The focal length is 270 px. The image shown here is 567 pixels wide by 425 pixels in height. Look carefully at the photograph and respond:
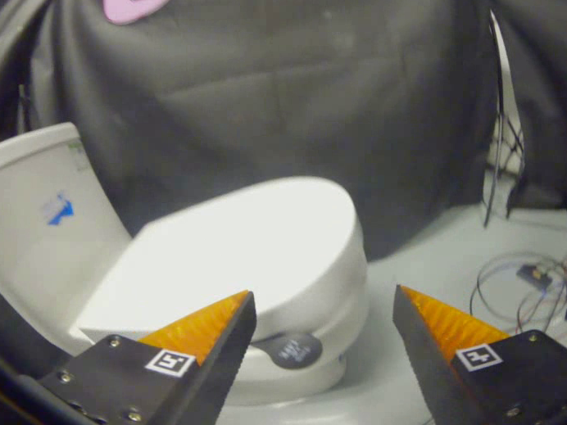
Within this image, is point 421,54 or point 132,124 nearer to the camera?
point 421,54

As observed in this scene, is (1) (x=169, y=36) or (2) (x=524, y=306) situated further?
(1) (x=169, y=36)

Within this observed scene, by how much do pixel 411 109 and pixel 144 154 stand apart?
2.659 feet

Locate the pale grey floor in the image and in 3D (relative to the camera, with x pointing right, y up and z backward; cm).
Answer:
(416, 257), at (45.1, -18.7, -83.4)

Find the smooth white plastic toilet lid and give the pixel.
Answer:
[244,248]

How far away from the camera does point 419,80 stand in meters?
0.583

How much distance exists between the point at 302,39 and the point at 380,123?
0.344 meters

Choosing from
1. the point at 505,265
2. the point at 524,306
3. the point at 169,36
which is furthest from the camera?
the point at 505,265

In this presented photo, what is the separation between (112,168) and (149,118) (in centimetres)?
24.3

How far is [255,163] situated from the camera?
749 millimetres

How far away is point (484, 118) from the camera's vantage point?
66.6cm

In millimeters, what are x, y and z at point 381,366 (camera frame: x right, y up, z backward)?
(179, -364, -432)

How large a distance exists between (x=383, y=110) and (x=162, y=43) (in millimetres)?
691

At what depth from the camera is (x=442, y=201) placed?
2.713 ft

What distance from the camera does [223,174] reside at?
0.772 meters

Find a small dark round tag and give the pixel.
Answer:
[293,350]

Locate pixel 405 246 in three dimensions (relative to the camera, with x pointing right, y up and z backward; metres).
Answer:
(0.439, -0.149, -0.906)

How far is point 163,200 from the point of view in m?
0.824

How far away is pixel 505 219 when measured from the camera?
0.816m

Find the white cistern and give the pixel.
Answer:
(31, 207)

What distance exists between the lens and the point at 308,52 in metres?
0.587
